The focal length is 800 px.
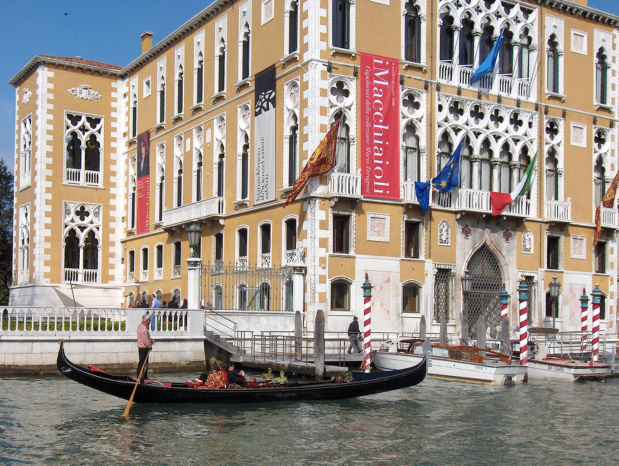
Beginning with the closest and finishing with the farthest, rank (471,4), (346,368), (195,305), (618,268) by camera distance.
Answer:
(346,368) < (195,305) < (471,4) < (618,268)

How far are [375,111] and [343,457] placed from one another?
48.9 ft

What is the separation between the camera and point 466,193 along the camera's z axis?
86.0 feet

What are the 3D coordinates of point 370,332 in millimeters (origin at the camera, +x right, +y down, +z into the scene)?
(1611, 2641, 21252)

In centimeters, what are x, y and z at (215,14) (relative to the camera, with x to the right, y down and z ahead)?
(-353, -826, 3035)

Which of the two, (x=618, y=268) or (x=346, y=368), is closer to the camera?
(x=346, y=368)

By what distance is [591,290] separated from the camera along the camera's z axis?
97.2ft

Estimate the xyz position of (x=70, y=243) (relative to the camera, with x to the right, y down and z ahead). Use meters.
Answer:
(-10.87, 0.48, 36.55)

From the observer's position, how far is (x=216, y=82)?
99.3 feet

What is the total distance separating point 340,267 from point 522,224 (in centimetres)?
771

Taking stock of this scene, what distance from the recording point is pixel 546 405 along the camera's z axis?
17.1 m

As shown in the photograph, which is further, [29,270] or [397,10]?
[29,270]

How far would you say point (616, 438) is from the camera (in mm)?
13754

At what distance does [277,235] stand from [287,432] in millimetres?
12499

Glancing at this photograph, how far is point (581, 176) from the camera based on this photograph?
29.7m

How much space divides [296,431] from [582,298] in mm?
13343

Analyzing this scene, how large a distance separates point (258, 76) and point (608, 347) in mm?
14673

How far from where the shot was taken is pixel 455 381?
2081 cm

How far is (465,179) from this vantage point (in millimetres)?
27095

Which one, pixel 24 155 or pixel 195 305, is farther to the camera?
pixel 24 155

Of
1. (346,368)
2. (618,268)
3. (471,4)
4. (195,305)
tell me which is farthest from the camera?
(618,268)

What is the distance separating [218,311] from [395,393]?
6.18 m

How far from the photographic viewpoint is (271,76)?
26.4m
